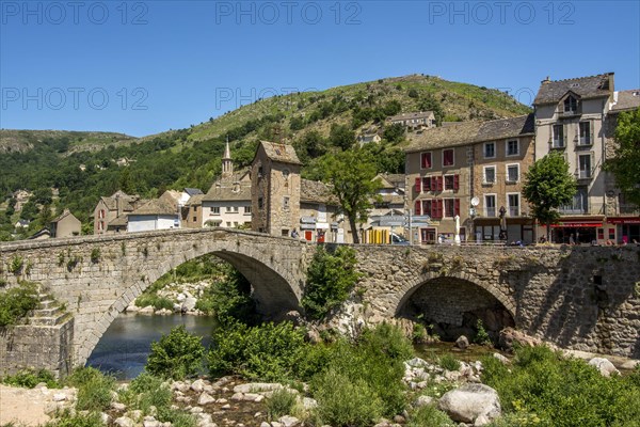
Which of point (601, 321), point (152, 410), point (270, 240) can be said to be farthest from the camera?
point (270, 240)

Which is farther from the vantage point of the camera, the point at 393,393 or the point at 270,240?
the point at 270,240

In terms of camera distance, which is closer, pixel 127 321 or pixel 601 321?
pixel 601 321

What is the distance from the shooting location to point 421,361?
72.8ft

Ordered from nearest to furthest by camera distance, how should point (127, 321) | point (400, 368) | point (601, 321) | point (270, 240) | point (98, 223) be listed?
point (400, 368), point (601, 321), point (270, 240), point (127, 321), point (98, 223)

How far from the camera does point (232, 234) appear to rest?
25.4 m

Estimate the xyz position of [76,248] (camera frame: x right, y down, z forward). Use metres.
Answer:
(-8.94, 1.27, 18.75)

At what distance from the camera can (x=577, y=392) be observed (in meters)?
14.8

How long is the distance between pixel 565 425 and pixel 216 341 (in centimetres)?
1446

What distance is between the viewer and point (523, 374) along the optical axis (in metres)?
17.2

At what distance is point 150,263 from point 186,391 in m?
5.85

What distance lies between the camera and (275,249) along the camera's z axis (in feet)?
90.8

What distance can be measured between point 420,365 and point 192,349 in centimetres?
948

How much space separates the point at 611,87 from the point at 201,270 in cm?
3960

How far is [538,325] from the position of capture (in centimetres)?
2505

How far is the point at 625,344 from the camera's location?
22.3 meters

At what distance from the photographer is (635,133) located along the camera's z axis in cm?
2302

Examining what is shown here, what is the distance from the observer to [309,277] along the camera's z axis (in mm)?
29703

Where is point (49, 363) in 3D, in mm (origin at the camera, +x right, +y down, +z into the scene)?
(-8418, 4665, 15906)

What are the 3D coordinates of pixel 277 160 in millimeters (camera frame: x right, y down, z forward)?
(-3012, -3775, 36531)

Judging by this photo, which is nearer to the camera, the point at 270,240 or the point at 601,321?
the point at 601,321

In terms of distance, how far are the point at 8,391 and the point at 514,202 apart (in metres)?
33.3

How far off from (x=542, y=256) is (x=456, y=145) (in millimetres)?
16536
